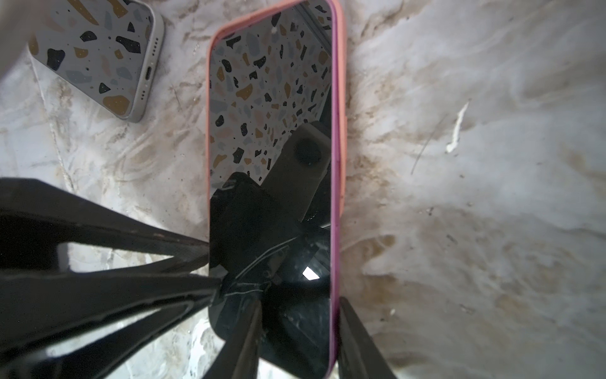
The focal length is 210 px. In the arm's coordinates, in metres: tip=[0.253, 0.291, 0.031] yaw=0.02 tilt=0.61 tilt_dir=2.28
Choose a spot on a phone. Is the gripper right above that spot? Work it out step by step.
Phone: at (276, 138)
Going straight down, the gripper lands at: (296, 309)
Gap right in the picture ≈ -0.011 m
Gap up in the picture ≈ 0.072 m
Picture right, in the arm's axes = (cos(yaw), sin(yaw)) = (cos(0.02), sin(0.02)) = (1.000, 0.020)
Picture up, in the arm's axes = (-sin(yaw), cos(yaw)) = (-0.020, 1.000)
Move = gap right × picture right + gap up × picture up = -0.011 × (1.000, 0.020) + 0.072 × (-0.020, 1.000) = (-0.012, 0.072) m
New position = tip + move = (0.253, 0.291) + (-0.012, 0.072) = (0.241, 0.363) m
Distance to move = √((-0.012)² + 0.072²) = 0.073 m
Lined up (within 0.02 m)? 0.073 ≥ 0.02, so no
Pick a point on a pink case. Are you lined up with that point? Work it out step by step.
Pink case: at (251, 19)
Going straight down, the gripper lands at: (296, 309)
Gap right in the picture ≈ -0.023 m
Gap up in the picture ≈ 0.126 m
Picture right, in the arm's axes = (cos(yaw), sin(yaw)) = (cos(0.02), sin(0.02)) = (1.000, 0.020)
Picture up, in the arm's axes = (-sin(yaw), cos(yaw)) = (-0.020, 1.000)
Move = gap right × picture right + gap up × picture up = -0.023 × (1.000, 0.020) + 0.126 × (-0.020, 1.000) = (-0.026, 0.126) m
New position = tip + move = (0.253, 0.291) + (-0.026, 0.126) = (0.227, 0.417) m
Distance to move = √((-0.026)² + 0.126²) = 0.129 m
Lined up (within 0.02 m)? 0.129 ≥ 0.02, so no
